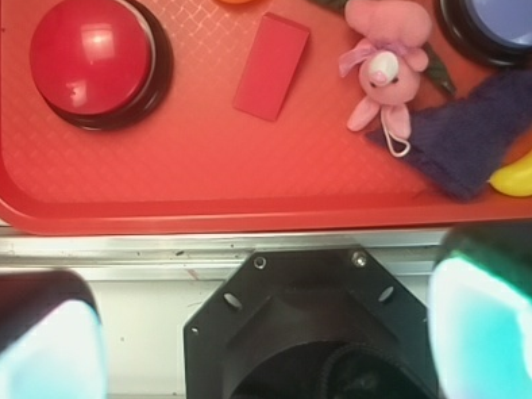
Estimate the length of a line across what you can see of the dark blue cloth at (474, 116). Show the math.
True size: about 8.9 cm
Endpoints: (425, 178), (513, 70)
Size in pixels = sqrt((513 - 425)^2 + (178 - 70)^2) = 139 px
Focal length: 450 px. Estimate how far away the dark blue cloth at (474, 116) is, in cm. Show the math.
Distance from the camera = focal length * true size / size in pixels = 450 * 8.9 / 139 = 28.8 cm
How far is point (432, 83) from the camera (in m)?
0.289
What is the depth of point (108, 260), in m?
0.283
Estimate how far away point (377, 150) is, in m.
0.289
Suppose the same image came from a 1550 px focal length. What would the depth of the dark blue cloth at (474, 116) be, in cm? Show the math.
Distance from the camera = focal length * true size / size in pixels = 1550 * 8.9 / 139 = 99.2 cm
